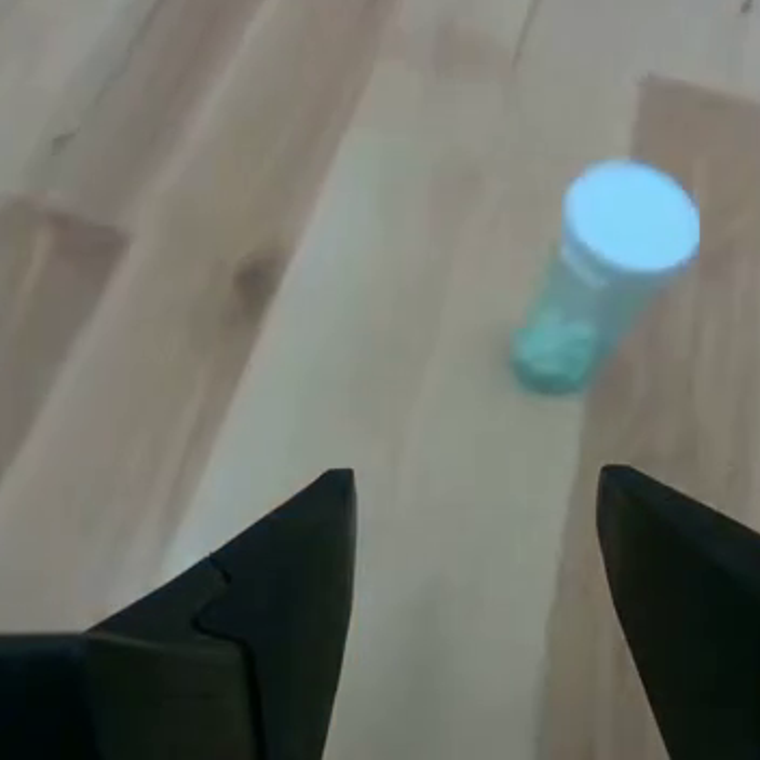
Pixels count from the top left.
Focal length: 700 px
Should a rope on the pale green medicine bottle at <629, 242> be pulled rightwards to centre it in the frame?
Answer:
No.
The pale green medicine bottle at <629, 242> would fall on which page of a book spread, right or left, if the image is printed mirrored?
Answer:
Left.
